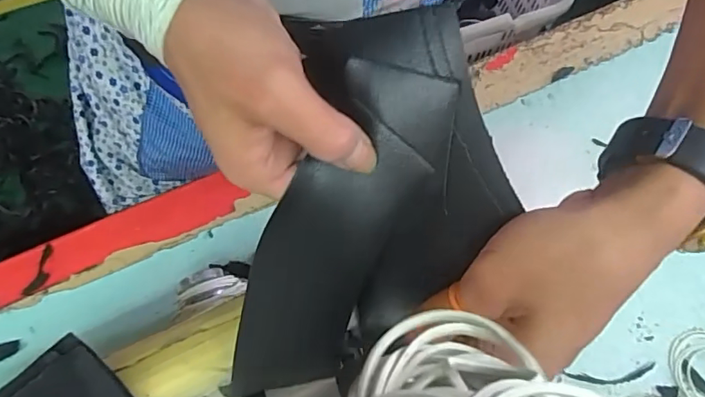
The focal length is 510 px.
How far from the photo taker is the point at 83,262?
1.399 ft

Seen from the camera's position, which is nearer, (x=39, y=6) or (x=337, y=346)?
(x=337, y=346)

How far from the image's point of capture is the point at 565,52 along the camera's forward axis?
50.4 centimetres

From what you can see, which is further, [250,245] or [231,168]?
[250,245]

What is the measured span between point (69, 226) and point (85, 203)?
0.066 m

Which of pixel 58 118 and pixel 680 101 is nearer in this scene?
pixel 680 101

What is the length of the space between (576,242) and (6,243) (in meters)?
1.365

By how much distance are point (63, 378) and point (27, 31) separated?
1532 mm

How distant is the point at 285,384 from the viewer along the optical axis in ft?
0.857

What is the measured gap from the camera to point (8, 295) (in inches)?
16.47

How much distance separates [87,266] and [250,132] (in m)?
0.287

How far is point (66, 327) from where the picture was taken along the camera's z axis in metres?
0.414

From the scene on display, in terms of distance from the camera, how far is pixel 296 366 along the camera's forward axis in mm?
263

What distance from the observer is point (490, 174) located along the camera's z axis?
0.756 ft

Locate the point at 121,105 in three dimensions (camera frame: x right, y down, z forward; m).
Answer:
(-0.176, -0.071, 0.389)

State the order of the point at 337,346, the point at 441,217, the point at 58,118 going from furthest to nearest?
the point at 58,118 > the point at 337,346 > the point at 441,217

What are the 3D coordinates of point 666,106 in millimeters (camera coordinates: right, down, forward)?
(144, -42, 228)

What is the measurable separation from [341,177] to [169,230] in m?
0.257

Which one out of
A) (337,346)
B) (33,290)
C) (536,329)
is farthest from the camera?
(33,290)

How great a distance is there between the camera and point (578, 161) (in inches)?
18.60

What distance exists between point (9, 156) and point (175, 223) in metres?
1.115

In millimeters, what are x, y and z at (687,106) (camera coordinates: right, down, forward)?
(144, -39, 214)

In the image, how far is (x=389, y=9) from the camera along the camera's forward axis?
1.015ft
